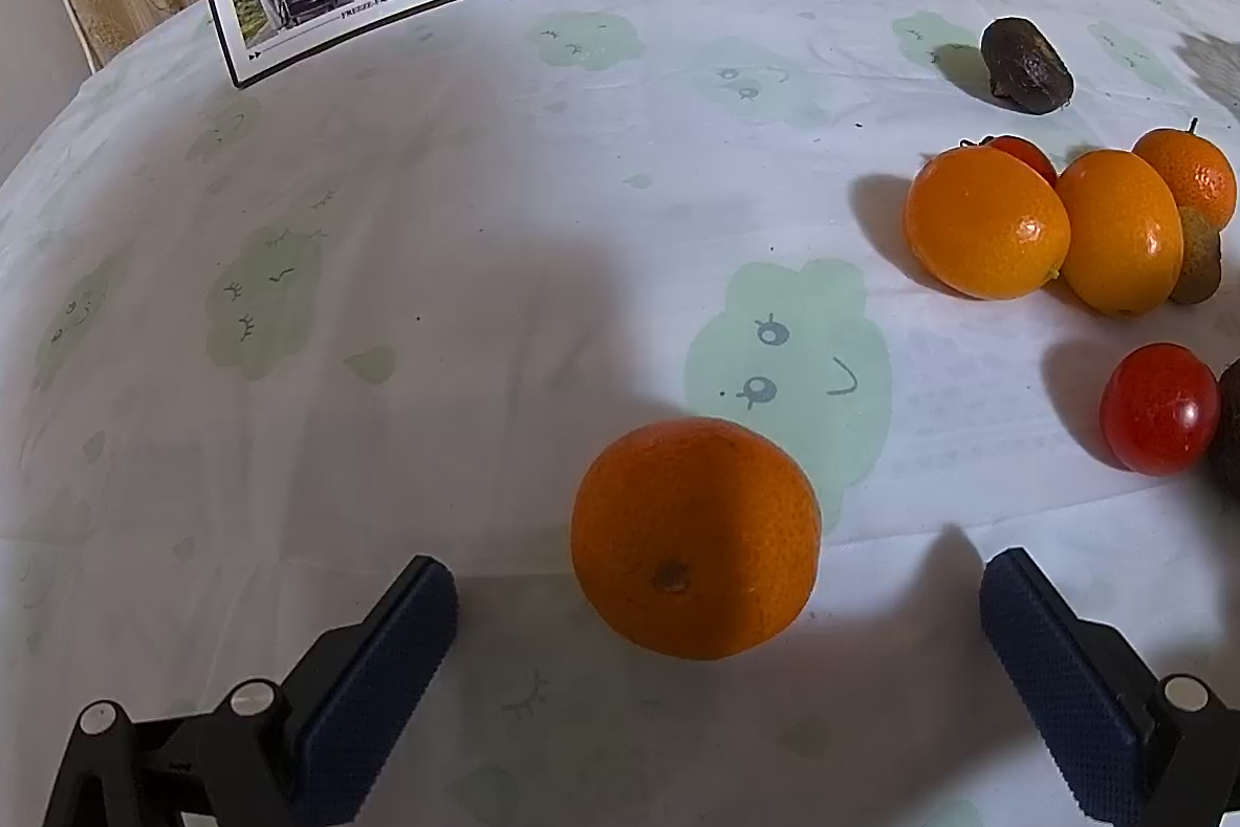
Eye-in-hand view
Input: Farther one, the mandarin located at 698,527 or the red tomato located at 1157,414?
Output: red tomato
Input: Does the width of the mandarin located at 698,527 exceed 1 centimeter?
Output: yes
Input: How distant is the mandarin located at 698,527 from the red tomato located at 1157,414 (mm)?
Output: 99
